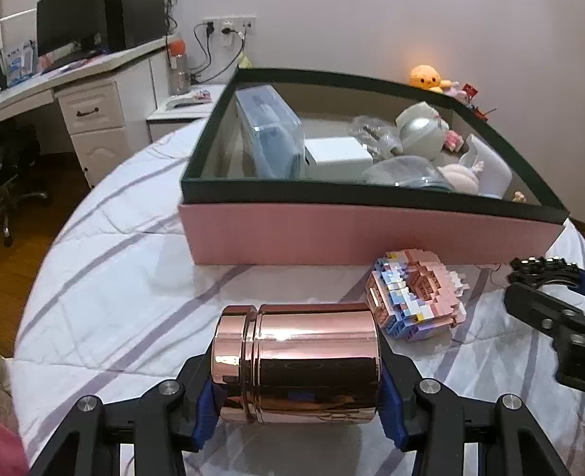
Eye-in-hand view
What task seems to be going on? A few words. Possibly sorting objects into a bin
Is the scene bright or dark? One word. Bright
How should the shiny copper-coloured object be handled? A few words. Grip gently, avoid scratching it
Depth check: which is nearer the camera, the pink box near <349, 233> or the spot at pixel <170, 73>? The pink box near <349, 233>.
